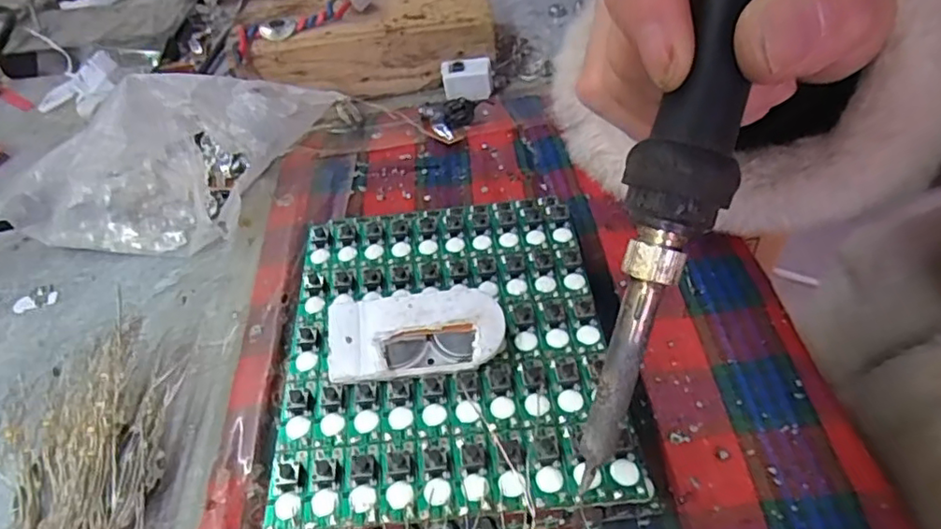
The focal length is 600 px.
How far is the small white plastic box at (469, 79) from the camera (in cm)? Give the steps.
Endpoints: (441, 79), (492, 79)
True size ≈ 2.7 cm
Apparent size = 492 - 441 = 51 px
Depth = focal length · true size / apparent size = 600 · 2.7 / 51 = 31.8 cm
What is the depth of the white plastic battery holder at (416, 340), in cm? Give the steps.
Endpoints: (328, 342), (506, 324)
True size ≈ 5.3 cm
Apparent size = √((506 - 328)² + (342 - 324)²) = 179 px
Depth = focal length · true size / apparent size = 600 · 5.3 / 179 = 17.8 cm
